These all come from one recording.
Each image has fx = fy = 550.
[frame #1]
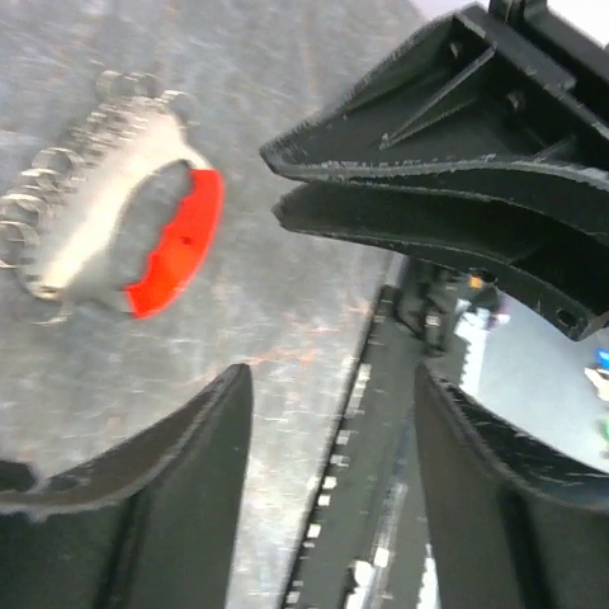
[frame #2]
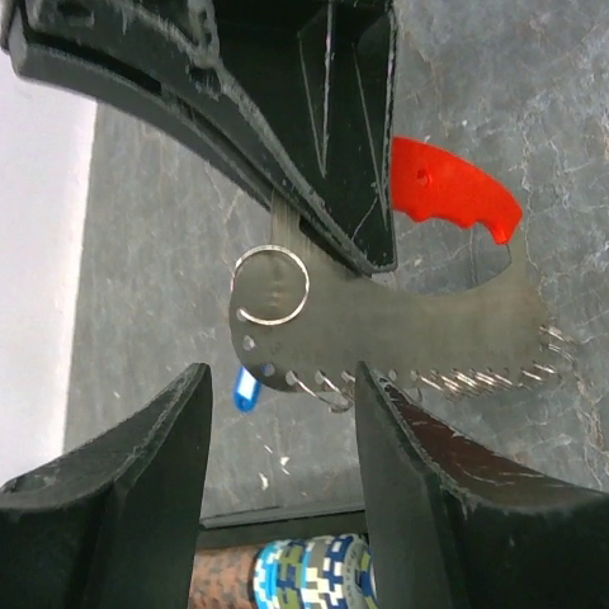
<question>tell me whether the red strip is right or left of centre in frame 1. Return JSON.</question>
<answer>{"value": "left"}</answer>
